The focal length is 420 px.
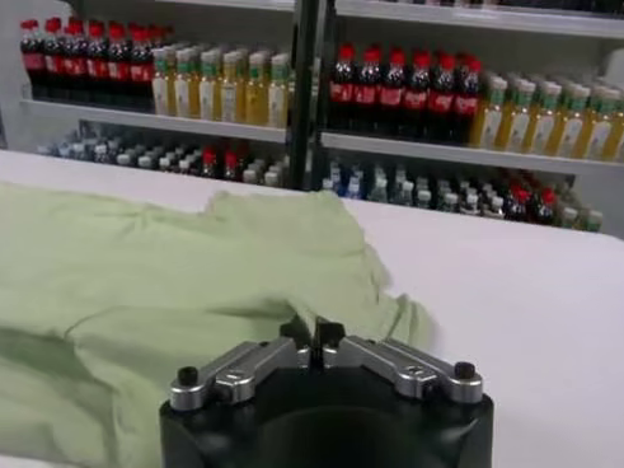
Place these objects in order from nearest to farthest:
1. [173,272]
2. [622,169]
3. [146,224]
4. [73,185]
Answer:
[173,272] → [146,224] → [73,185] → [622,169]

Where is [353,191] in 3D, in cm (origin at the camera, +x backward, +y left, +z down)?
(-135.4, -13.3, -13.5)

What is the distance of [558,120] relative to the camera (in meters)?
1.21

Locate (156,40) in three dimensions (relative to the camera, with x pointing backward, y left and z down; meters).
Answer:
(-1.341, 0.498, -0.622)

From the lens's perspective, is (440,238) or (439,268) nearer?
(439,268)

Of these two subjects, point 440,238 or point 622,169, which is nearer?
point 440,238

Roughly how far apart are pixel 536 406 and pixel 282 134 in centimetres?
113.0

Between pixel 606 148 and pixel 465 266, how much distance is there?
1064 mm

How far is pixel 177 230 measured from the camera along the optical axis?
461 millimetres

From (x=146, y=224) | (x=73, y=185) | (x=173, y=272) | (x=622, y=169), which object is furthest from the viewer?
(x=622, y=169)

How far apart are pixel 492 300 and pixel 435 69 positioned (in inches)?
39.97

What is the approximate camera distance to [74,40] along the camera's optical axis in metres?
1.29

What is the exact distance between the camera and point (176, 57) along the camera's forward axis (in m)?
1.31

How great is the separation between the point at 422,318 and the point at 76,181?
483 millimetres

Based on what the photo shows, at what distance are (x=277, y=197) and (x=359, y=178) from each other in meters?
0.89

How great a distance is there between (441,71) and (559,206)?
551 mm

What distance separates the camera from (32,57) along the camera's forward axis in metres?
1.32

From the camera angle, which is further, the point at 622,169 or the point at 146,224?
the point at 622,169

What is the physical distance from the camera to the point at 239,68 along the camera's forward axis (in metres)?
1.29

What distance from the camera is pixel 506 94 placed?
1229 mm

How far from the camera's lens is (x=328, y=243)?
46.0 cm

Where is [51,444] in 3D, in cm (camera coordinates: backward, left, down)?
(-22.4, 14.3, 11.5)

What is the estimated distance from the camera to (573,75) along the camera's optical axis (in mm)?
1437
